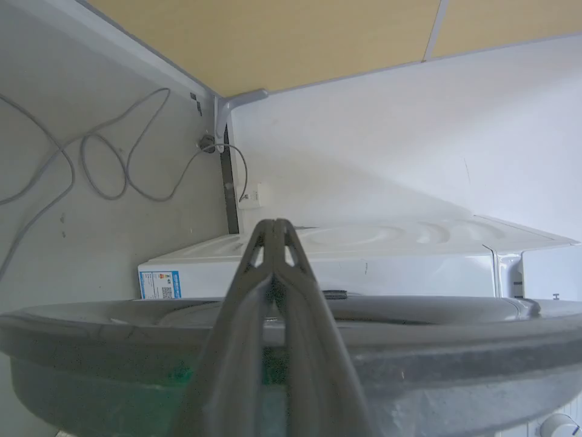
the surface at (419, 80) depth estimate (inches) = 40
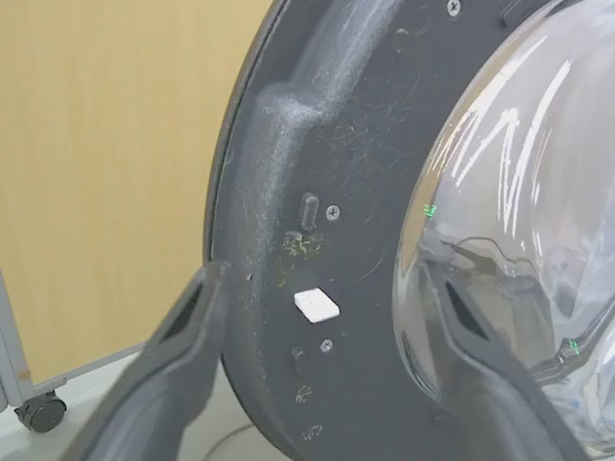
the surface at (367, 72) depth estimate (inches) = 8
